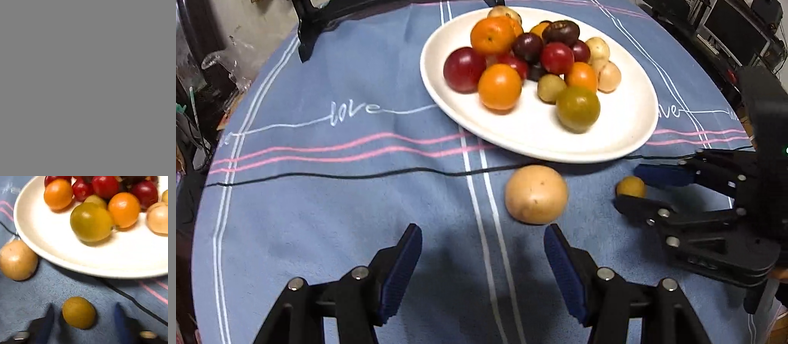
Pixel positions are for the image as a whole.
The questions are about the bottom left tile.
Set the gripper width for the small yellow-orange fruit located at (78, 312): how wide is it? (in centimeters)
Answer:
Maybe 2.8 cm.
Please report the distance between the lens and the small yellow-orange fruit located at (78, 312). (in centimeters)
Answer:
Roughly 11.1 cm.
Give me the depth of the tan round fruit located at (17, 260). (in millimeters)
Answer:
Depth: 135 mm.
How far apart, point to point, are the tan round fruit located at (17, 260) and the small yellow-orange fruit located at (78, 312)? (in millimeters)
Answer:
They're about 77 mm apart.
